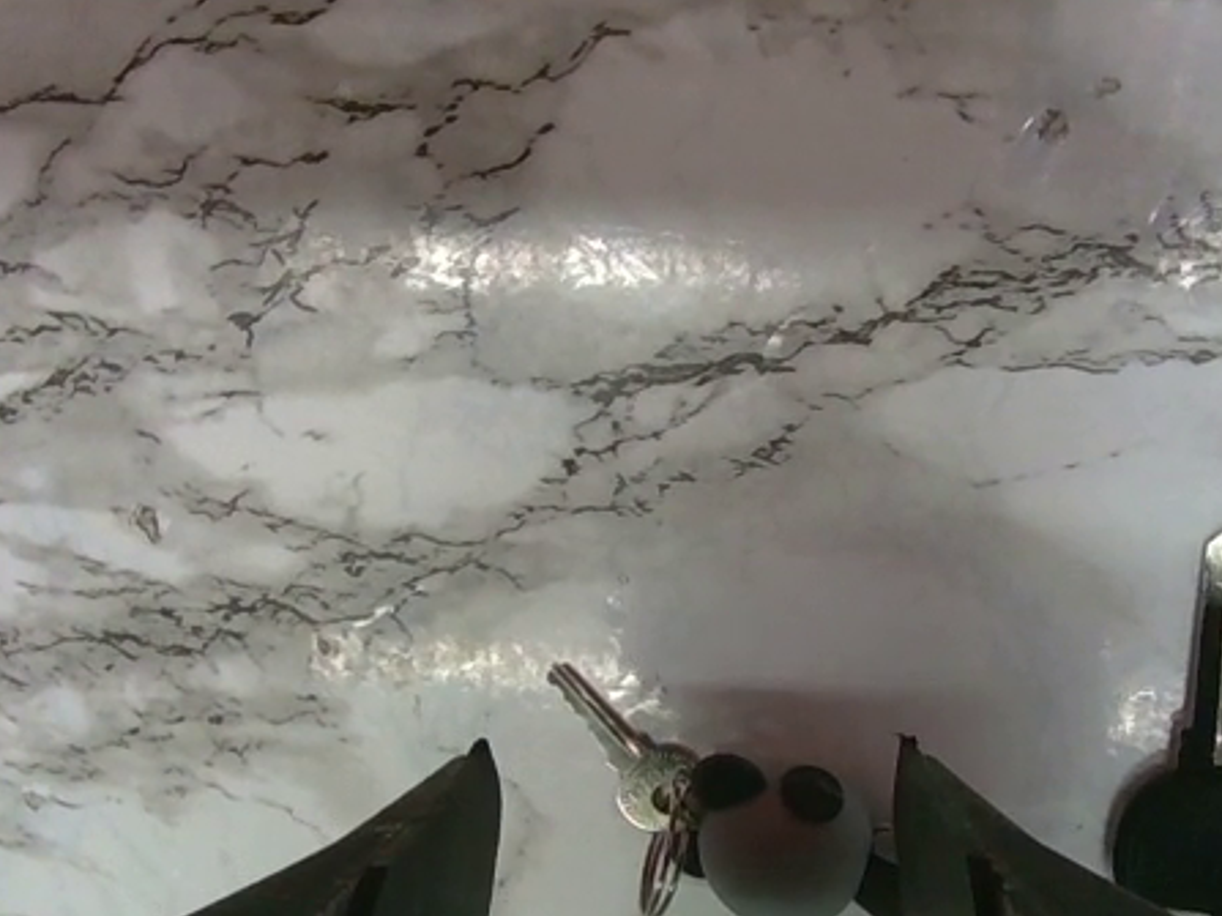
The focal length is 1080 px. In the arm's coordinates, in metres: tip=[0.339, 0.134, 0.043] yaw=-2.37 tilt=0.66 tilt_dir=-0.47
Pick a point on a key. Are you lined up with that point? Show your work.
Key: at (1206, 840)
Spot straight below the gripper: (742, 698)
Gap right in the picture ≈ 0.072 m
Gap up in the picture ≈ -0.014 m
Picture right, in the arm's axes = (cos(yaw), sin(yaw)) = (cos(-2.37), sin(-2.37)) = (-0.717, -0.697)
Picture up, in the arm's axes = (-sin(yaw), cos(yaw)) = (0.697, -0.717)
Move = gap right × picture right + gap up × picture up = 0.072 × (-0.717, -0.697) + (-0.014) × (0.697, -0.717) = (-0.061, -0.040) m
Target = tip + move = (0.339, 0.134) + (-0.061, -0.040) = (0.278, 0.094) m
Length of the move = √((-0.061)² + (-0.040)²) = 0.073 m
Lined up (within 0.02 m)? 0.073 ≥ 0.02, so no
